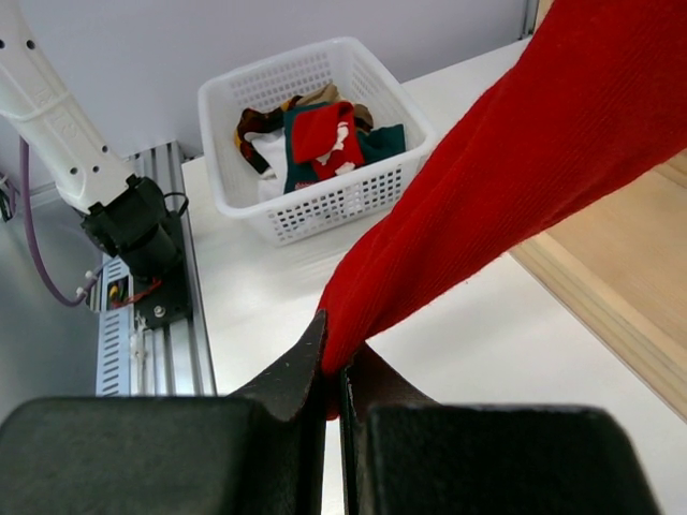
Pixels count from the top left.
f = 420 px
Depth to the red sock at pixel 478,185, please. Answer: Depth: 9.1 centimetres.
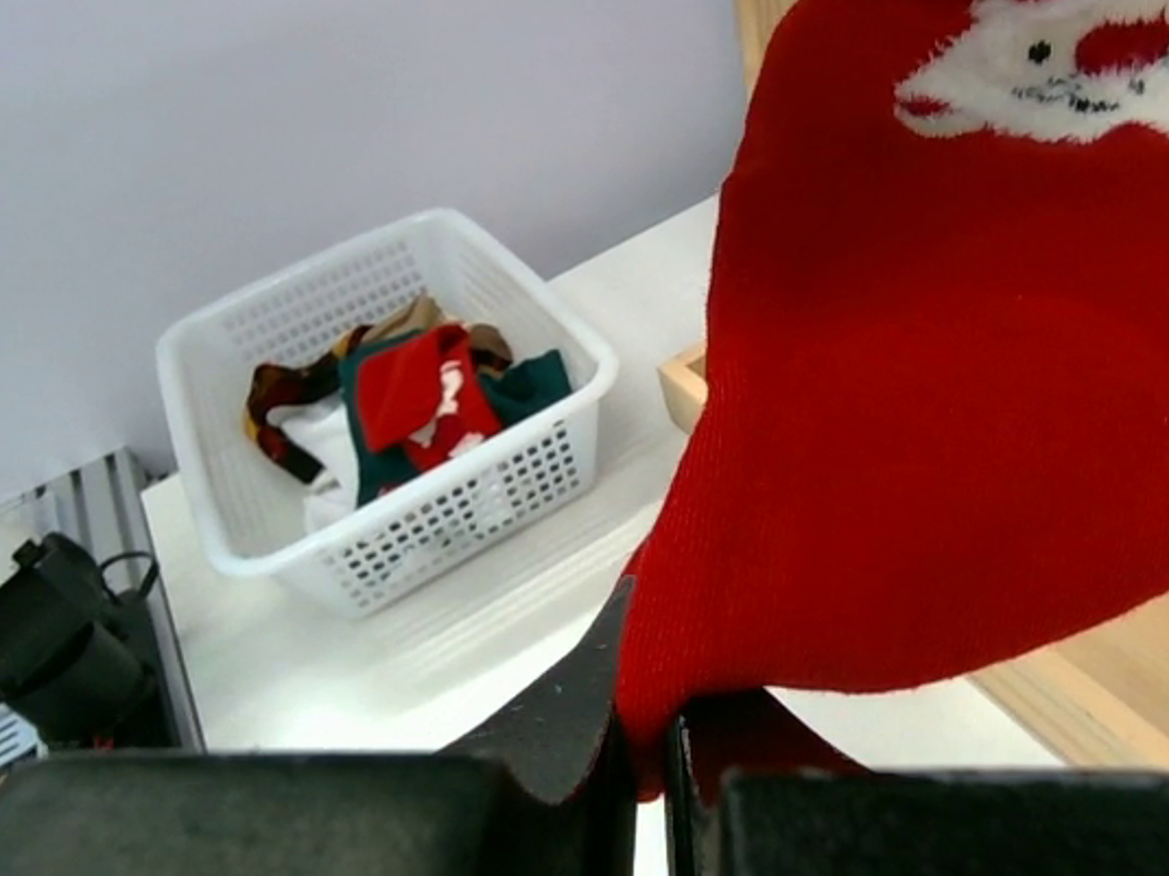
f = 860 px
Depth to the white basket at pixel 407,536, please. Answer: Depth: 51.4 centimetres.
